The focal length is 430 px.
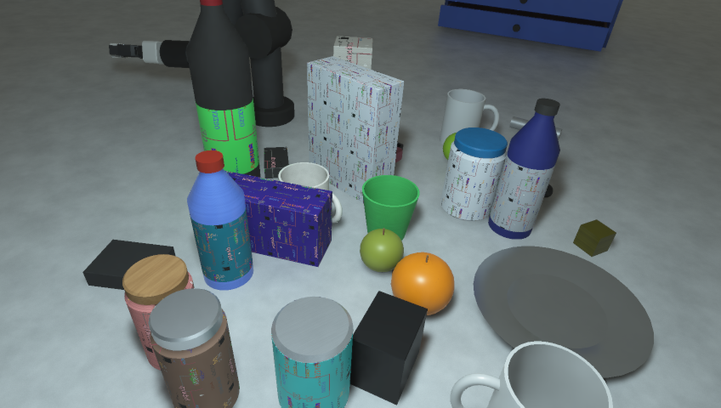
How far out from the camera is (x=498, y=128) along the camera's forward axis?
1.02m

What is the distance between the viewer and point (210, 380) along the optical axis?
1.269ft

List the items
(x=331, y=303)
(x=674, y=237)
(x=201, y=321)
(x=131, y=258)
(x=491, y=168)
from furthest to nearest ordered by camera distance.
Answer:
1. (x=674, y=237)
2. (x=491, y=168)
3. (x=131, y=258)
4. (x=331, y=303)
5. (x=201, y=321)

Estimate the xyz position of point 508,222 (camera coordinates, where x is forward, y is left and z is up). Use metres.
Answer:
(0.670, -0.228, -0.028)

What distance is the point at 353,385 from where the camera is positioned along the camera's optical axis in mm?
464

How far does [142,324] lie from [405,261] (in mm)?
293

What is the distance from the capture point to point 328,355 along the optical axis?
36.9 cm

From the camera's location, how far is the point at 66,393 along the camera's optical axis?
442 millimetres

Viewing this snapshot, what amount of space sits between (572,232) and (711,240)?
0.23 m

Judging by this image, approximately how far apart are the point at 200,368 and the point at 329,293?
0.22 metres

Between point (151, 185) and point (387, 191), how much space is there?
0.41 metres

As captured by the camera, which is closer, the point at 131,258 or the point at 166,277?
the point at 166,277

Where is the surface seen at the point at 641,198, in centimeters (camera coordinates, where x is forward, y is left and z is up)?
(80.1, -51.8, 1.0)

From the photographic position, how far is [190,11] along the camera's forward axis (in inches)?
71.70

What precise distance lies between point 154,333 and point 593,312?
51.5 centimetres

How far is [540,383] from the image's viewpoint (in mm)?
423

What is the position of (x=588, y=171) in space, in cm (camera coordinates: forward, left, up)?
(87.4, -45.9, 6.6)

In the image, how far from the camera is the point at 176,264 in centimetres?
43.2

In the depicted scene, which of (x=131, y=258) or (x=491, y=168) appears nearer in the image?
(x=131, y=258)

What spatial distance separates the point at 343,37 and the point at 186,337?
63.8cm

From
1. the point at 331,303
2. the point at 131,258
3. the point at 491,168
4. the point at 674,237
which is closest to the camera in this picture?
the point at 331,303

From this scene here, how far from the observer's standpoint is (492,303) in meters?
0.56

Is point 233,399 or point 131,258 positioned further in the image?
point 131,258
